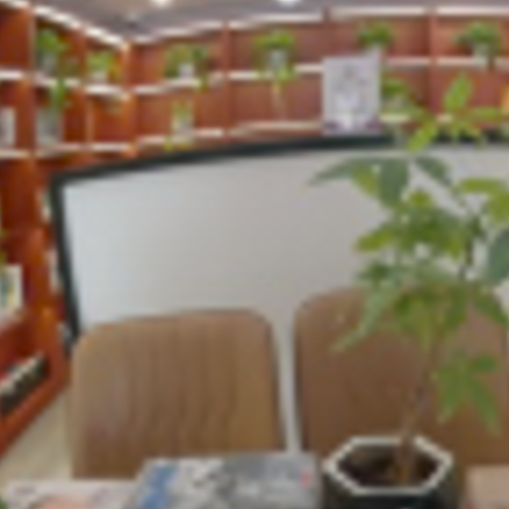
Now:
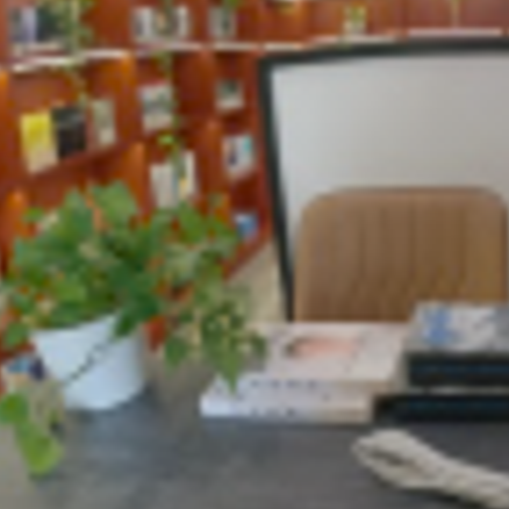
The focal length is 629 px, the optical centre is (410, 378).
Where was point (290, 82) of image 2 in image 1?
[82, 198]
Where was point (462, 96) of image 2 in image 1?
[249, 204]
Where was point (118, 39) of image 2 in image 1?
out of view
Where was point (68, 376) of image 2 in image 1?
out of view
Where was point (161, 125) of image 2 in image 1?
out of view
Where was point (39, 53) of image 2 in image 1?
out of view
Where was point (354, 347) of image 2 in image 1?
out of view
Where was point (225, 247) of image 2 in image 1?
out of view
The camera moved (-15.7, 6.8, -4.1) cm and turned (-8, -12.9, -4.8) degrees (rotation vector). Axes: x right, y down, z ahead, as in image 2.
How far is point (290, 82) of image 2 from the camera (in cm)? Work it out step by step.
Match in image 1: (82, 198)
Lens distortion: too large to triangulate
Estimated depth: about 159.2 cm
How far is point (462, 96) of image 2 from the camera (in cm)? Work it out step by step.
Match in image 1: (249, 204)
Lens distortion: too large to triangulate
Estimated depth: about 154.4 cm
